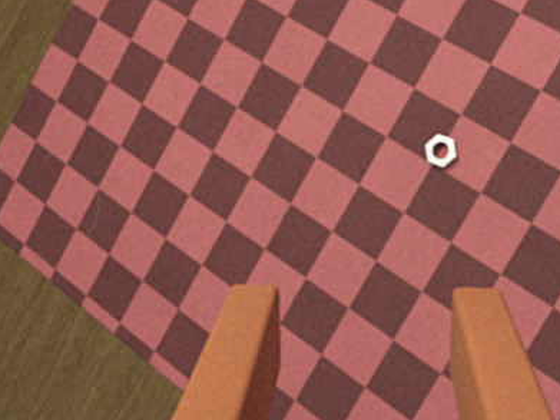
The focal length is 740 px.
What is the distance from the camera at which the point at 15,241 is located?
0.44 meters

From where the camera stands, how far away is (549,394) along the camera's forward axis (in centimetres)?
30.6

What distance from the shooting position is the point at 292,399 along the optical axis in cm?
36.1

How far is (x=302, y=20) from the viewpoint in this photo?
0.37 meters

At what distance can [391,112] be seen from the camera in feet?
1.13

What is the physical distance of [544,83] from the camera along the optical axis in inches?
12.26

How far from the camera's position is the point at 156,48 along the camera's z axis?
0.41m
